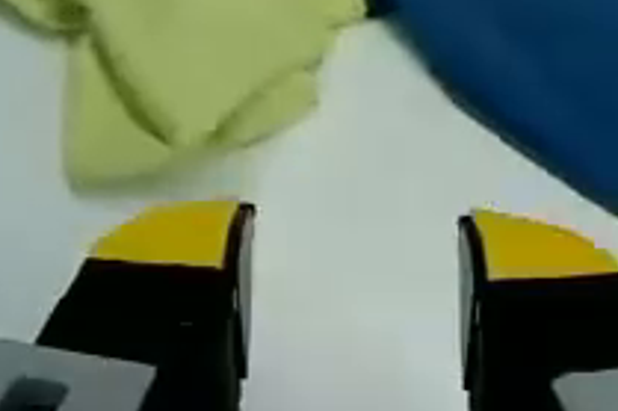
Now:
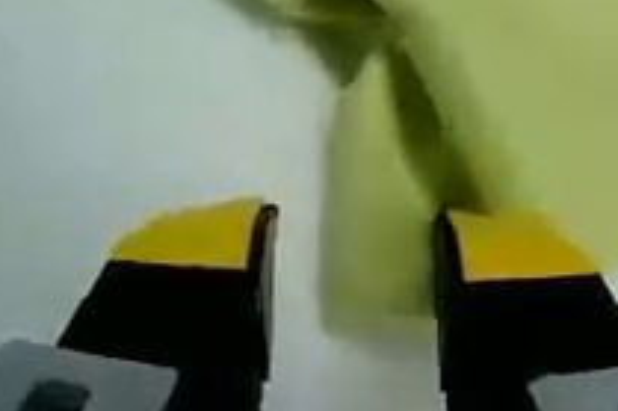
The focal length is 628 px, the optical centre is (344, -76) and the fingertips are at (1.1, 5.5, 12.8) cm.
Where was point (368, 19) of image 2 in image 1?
[92, 23]
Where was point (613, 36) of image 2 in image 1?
[254, 9]
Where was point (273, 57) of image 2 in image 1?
[45, 56]
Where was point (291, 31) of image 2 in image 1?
[58, 37]
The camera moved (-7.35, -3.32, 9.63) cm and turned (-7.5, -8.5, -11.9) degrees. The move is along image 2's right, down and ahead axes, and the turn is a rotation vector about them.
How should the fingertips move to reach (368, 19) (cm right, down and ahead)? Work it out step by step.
In image 1: (92, 23)
Lens distortion: too large to triangulate
Estimated depth ~ 15.0 cm
Right of the camera = (x - centre x) * depth / focal length = (368 - 344) * 15.0 / 628 = 0.6 cm
Down from the camera = (y - centre y) * depth / focal length = (19 - (-76)) * 15.0 / 628 = 2.3 cm
Offset = (right, down, depth) - fingertips = (0.6, 2.3, 15.0) - (1.1, 5.5, 12.8) = (-0.5, -3.2, 2.2) cm
Would the fingertips close on that exact spot? no
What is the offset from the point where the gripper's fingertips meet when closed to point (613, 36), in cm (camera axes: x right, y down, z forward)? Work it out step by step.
In image 1: (254, 9)
Lens distortion: too large to triangulate
Estimated depth ~ 15.3 cm
Right of the camera ~ 7.1 cm
Down from the camera ~ 3.0 cm
Offset = (right, down, depth) - fingertips = (7.1, 3.0, 15.3) - (1.1, 5.5, 12.8) = (6.0, -2.5, 2.5) cm
Would the fingertips close on that exact spot? no
